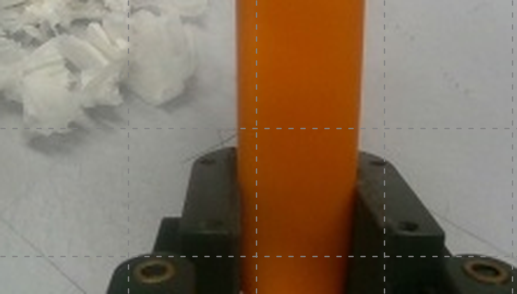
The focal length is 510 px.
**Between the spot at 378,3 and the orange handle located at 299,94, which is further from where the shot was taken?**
the spot at 378,3

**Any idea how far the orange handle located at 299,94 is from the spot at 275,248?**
2.8 centimeters

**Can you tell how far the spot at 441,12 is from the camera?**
22.8 centimeters

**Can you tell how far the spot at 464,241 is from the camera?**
17.0 centimeters

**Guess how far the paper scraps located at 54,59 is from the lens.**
22.1 centimeters

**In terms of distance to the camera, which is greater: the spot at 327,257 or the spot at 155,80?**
the spot at 155,80

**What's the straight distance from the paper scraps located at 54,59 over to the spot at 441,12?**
17.2 centimeters

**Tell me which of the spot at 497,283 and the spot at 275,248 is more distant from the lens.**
the spot at 275,248

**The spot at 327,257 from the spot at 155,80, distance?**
13.8 centimeters

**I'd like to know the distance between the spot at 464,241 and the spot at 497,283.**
10.8 centimeters

